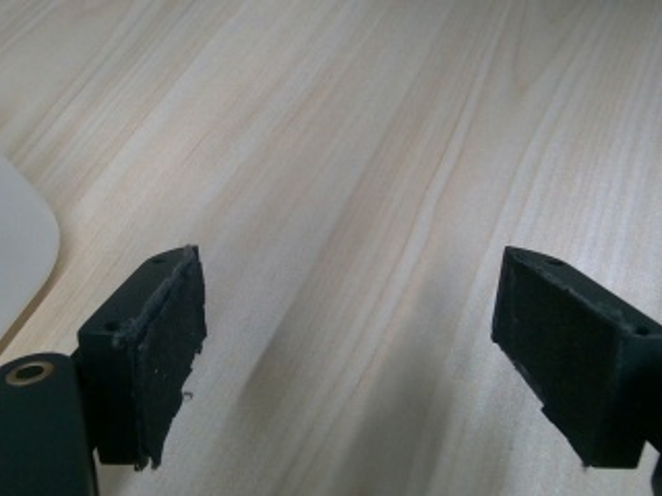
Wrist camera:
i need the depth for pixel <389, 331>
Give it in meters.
0.134 m
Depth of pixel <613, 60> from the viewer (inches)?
6.9 in
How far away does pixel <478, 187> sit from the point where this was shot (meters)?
0.153 m
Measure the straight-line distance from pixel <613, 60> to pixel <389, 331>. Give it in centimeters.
13.7 cm
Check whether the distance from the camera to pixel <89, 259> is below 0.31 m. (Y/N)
Y
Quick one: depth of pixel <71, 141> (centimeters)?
16.2 cm
